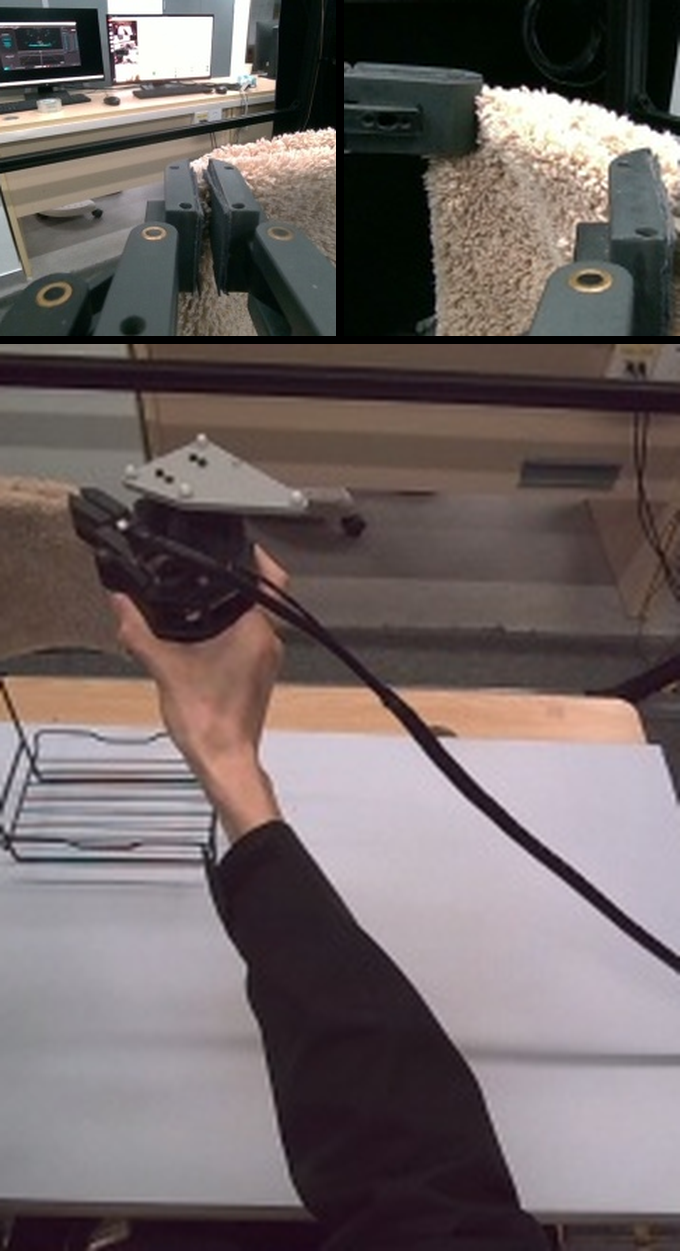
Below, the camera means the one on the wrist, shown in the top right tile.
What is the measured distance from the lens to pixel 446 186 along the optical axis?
19.0cm

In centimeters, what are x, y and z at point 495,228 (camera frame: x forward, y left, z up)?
(18.1, 0.4, -2.0)

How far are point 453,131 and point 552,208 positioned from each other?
4.4 cm

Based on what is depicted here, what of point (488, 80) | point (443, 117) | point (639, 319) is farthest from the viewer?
point (488, 80)

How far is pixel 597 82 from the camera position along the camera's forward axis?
4.728 feet

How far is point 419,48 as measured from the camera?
1.256 m

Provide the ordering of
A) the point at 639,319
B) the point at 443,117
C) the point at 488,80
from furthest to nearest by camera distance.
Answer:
the point at 488,80, the point at 443,117, the point at 639,319

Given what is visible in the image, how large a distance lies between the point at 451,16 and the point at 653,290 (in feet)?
4.111

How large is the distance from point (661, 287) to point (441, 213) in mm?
126

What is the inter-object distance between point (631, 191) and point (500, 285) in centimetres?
10.2

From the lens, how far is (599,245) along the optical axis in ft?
0.307

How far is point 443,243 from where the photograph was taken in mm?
195

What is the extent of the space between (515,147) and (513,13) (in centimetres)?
123.1

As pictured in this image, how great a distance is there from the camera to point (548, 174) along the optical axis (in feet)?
0.493

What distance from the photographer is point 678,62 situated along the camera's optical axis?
153.1 cm

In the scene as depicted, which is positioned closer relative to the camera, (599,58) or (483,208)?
(483,208)

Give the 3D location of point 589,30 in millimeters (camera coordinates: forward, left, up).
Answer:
(1413, -209, 365)

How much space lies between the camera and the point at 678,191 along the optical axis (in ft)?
0.349

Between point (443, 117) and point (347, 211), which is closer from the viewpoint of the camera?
point (443, 117)

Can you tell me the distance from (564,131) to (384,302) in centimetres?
148.8

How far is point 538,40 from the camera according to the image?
138.4 cm

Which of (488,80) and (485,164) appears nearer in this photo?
(485,164)

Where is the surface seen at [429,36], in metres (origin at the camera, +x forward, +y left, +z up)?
(1.256, 0.177, 0.296)
